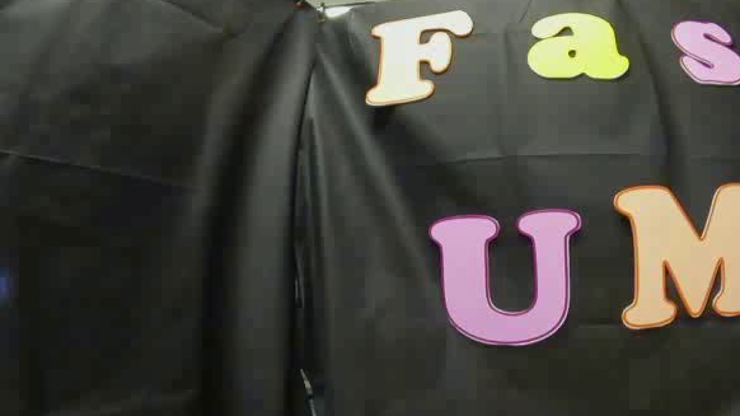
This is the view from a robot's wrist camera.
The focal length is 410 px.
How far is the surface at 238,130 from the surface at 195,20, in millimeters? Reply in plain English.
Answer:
The 3D distance between the surface at 238,130 and the surface at 195,20 comes to 287 mm.
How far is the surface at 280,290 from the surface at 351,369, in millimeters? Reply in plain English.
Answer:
The 3D distance between the surface at 280,290 and the surface at 351,369 comes to 247 mm.
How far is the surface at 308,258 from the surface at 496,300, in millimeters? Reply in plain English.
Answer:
The 3D distance between the surface at 308,258 and the surface at 496,300 comes to 416 mm.
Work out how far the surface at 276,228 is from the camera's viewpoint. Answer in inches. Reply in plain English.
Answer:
The surface at 276,228 is at a depth of 33.3 in.
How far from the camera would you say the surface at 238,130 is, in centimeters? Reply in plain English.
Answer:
Along the camera's viewing axis, the surface at 238,130 is 80.4 cm out.
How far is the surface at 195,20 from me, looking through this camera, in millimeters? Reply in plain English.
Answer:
Along the camera's viewing axis, the surface at 195,20 is 685 mm out.
